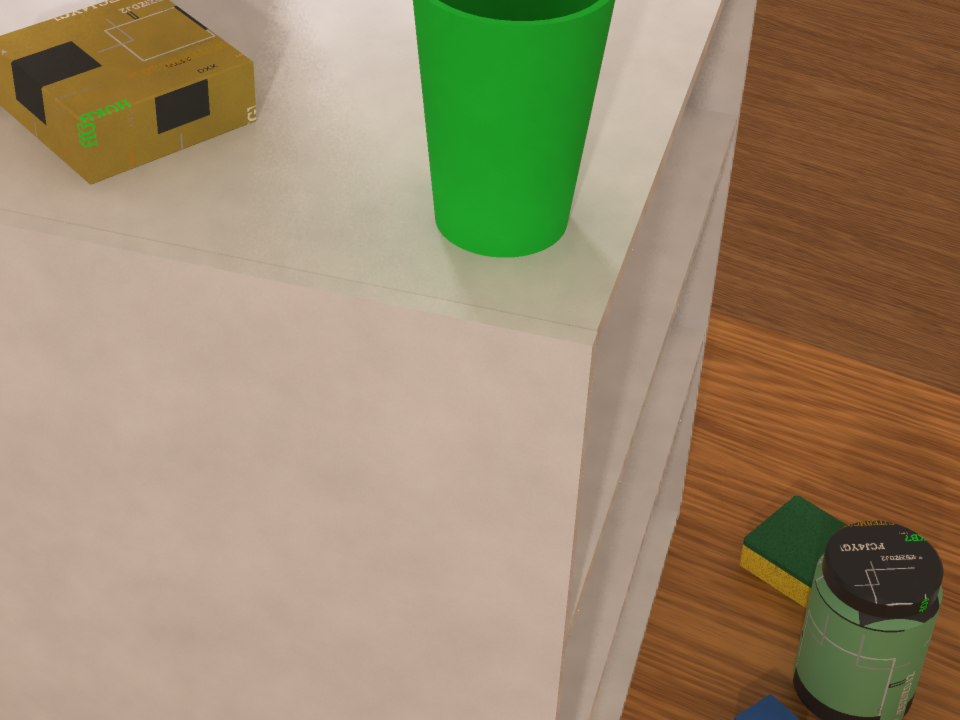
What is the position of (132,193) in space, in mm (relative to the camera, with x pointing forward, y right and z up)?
(688, -132, 63)

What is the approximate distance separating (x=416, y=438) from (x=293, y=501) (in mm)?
70

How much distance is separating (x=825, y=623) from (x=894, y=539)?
0.215 ft

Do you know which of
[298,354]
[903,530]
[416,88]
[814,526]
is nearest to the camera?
[298,354]

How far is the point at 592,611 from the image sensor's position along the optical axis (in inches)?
37.96

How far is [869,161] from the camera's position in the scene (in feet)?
9.58

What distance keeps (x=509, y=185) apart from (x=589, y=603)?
0.38 meters

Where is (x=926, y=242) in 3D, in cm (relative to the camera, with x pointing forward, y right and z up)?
(275.2, 67.9, 17.9)

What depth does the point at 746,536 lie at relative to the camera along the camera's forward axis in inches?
47.74

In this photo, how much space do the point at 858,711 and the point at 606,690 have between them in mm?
154

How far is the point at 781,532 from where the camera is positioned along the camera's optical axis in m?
1.22

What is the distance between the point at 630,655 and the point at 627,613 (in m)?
0.04

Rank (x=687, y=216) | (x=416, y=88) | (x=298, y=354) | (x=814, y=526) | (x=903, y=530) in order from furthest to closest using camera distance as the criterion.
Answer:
(x=814, y=526), (x=903, y=530), (x=687, y=216), (x=416, y=88), (x=298, y=354)

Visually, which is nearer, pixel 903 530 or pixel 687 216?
pixel 687 216

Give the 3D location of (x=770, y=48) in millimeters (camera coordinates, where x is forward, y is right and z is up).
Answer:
(3188, 511, 548)

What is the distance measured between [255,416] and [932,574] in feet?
1.71

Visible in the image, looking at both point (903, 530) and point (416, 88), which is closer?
point (416, 88)

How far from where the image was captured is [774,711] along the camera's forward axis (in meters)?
1.09

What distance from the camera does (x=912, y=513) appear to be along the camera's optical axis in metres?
1.27

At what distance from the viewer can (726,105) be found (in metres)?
1.05

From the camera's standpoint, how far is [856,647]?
3.511 feet

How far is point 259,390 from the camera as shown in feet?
2.25
